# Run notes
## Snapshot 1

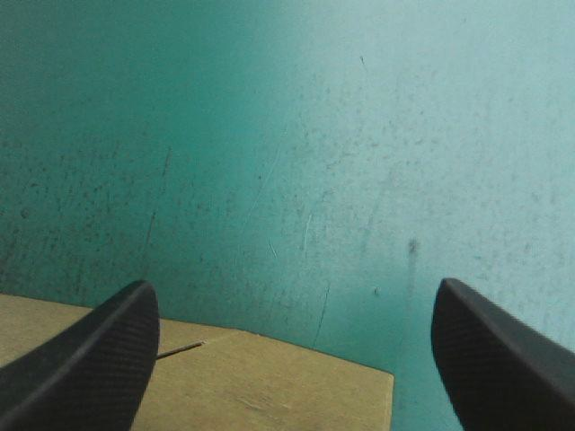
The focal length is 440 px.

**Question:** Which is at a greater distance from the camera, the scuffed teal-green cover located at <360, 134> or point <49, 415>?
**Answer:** the scuffed teal-green cover located at <360, 134>

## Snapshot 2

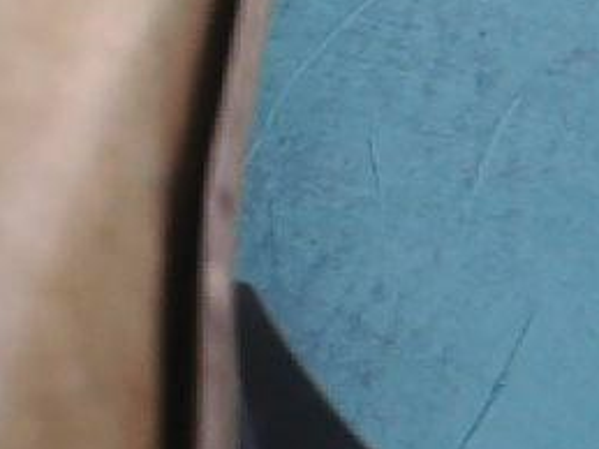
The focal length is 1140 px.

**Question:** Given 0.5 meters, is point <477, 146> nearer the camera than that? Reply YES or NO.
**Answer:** YES

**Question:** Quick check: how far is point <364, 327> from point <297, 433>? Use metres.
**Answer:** 0.165 meters

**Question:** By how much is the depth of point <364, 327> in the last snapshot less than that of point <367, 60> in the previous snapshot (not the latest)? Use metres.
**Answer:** 0.072 meters

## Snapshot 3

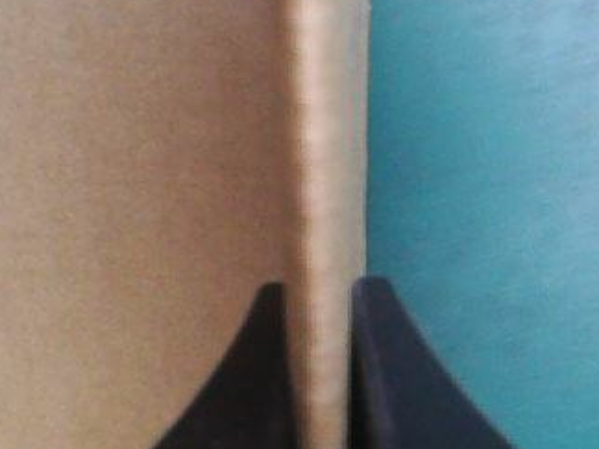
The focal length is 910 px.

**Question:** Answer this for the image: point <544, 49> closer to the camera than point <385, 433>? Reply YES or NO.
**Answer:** NO

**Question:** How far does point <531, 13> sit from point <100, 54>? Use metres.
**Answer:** 0.090 meters

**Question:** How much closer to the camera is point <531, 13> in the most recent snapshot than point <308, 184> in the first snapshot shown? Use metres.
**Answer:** 0.127 meters

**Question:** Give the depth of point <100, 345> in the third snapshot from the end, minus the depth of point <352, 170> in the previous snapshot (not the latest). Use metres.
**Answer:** -0.177 meters

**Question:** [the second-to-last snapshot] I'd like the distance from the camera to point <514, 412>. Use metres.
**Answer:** 0.254 meters

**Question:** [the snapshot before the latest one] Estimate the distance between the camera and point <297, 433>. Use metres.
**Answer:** 0.092 meters

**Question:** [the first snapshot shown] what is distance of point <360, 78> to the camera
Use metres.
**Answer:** 0.326 meters

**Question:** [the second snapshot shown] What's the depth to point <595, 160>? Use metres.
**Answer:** 0.271 meters

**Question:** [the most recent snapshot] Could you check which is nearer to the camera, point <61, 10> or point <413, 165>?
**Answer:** point <61, 10>

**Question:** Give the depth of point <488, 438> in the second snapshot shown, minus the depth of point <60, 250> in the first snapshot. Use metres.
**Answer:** -0.103 meters

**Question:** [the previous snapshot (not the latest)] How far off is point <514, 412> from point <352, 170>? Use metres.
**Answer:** 0.061 meters

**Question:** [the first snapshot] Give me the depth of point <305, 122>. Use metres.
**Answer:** 0.329 meters

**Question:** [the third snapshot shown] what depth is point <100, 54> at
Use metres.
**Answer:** 0.179 meters

